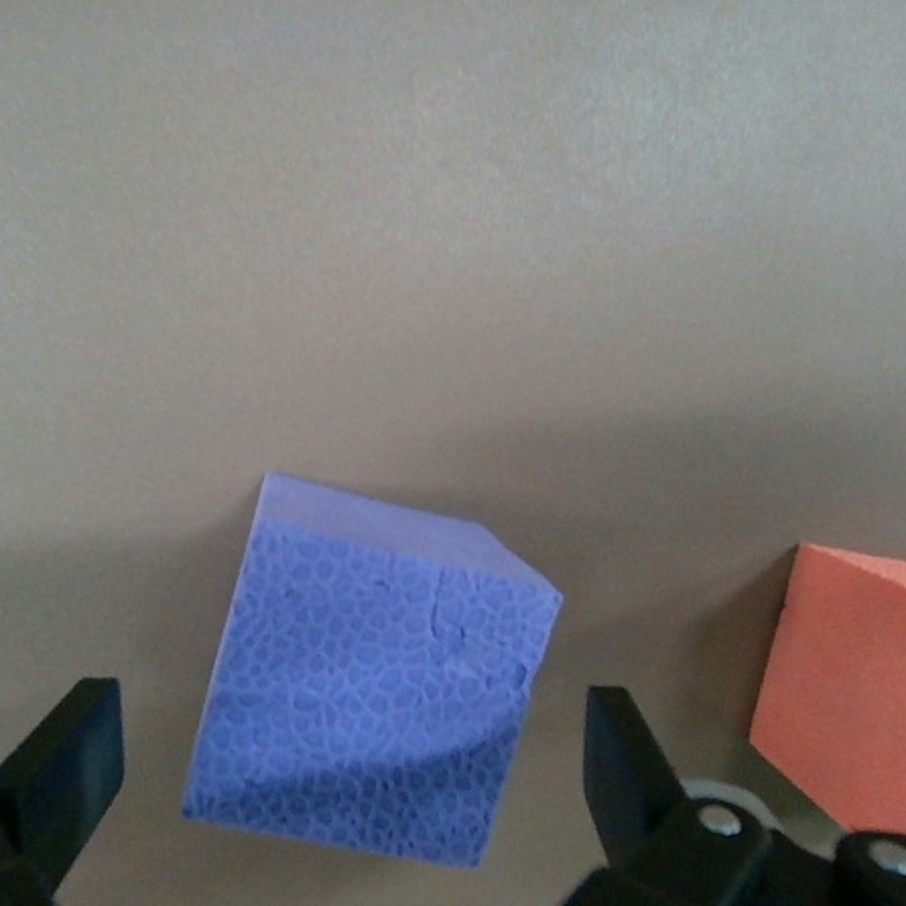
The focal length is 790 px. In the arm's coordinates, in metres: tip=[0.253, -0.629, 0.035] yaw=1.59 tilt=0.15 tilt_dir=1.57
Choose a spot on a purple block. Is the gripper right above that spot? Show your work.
Purple block: pixel (368, 665)
Spot straight below the gripper: (355, 724)
Gap right in the image: about 0.001 m
Gap up in the image: about 0.020 m
Image right, in the arm's axes = (cos(yaw), sin(yaw)) = (cos(1.59), sin(1.59)) = (-0.019, 1.000)
Image up, in the arm's axes = (-sin(yaw), cos(yaw)) = (-1.000, -0.019)
Move = gap right * image right + gap up * image up = 0.001 * (-0.019, 1.000) + 0.020 * (-1.000, -0.019) = (-0.020, 0.001) m
Goal = tip + move = (0.253, -0.629) + (-0.020, 0.001) = (0.233, -0.628) m
Distance to move = sqrt((-0.020)^2 + 0.001^2) = 0.02002 m
Lined up (within 0.02 m)? 0.02002 >= 0.02, so no
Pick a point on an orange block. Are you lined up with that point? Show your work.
Orange block: pixel (896, 712)
Spot straight below the gripper: (355, 724)
Gap right in the image: about 0.124 m
Gap up in the image: about -0.006 m
Image right, in the arm's axes = (cos(yaw), sin(yaw)) = (cos(1.59), sin(1.59)) = (-0.019, 1.000)
Image up, in the arm's axes = (-sin(yaw), cos(yaw)) = (-1.000, -0.019)
Move = gap right * image right + gap up * image up = 0.124 * (-0.019, 1.000) + (-0.006) * (-1.000, -0.019) = (0.004, 0.124) m
Goal = tip + move = (0.253, -0.629) + (0.004, 0.124) = (0.257, -0.505) m
Distance to move = sqrt(0.004^2 + 0.124^2) = 0.124 m
Lined up (within 0.02 m)? 0.124 >= 0.02, so no
